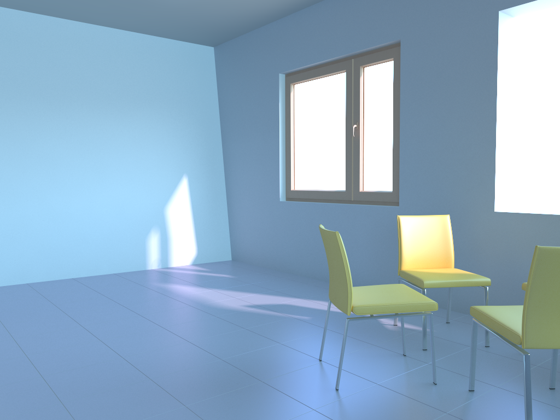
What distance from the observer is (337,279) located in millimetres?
2222

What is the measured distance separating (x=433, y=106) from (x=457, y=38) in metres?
0.47

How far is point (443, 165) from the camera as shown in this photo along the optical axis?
11.2 ft

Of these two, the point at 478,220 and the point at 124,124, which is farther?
the point at 124,124

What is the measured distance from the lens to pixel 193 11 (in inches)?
178

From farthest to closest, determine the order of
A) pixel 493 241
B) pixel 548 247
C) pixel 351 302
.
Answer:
1. pixel 493 241
2. pixel 351 302
3. pixel 548 247

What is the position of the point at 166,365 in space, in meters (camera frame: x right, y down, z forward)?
(-0.57, 0.78, 2.43)

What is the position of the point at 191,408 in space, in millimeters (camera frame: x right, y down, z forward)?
(-359, 805, 1970)

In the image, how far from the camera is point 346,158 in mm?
4208

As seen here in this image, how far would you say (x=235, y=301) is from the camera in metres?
3.70

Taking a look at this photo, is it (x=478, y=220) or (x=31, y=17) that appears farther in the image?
(x=31, y=17)

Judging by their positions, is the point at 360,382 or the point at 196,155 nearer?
the point at 360,382

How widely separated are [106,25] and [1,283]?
2692 mm

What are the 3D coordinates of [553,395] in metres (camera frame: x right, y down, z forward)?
(1.16, 0.79, 2.07)

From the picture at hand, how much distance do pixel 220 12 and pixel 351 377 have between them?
11.8 feet

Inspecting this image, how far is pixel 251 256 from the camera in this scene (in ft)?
17.4

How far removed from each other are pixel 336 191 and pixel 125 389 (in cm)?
265

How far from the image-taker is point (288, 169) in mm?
4834

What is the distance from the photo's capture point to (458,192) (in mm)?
3323

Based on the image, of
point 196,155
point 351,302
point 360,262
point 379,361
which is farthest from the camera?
point 196,155

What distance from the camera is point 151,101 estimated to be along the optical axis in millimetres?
5197

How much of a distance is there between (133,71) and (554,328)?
4.63 meters

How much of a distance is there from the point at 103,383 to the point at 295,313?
4.85 ft
